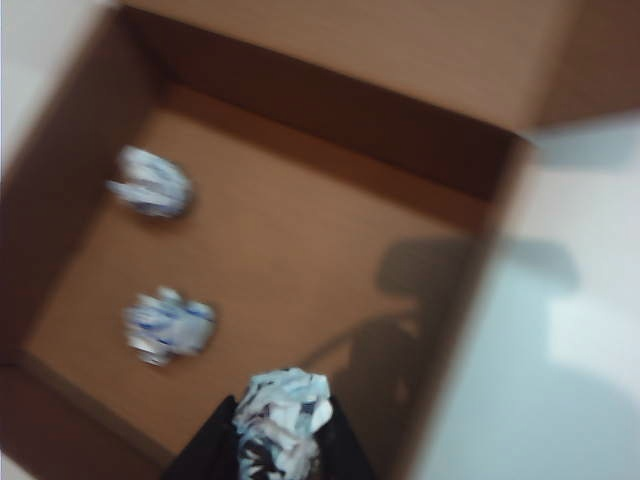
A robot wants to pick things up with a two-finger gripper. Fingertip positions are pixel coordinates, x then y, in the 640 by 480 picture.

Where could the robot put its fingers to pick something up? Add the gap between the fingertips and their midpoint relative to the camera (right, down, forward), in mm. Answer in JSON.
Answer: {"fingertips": [[134, 232], [192, 153]], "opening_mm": 52, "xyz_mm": [-88, -25, 247]}

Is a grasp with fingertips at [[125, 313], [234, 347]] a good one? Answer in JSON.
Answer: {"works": true}

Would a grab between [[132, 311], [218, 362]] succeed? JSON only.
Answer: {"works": true}

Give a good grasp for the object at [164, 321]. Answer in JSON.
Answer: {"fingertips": [[165, 389], [191, 273]]}

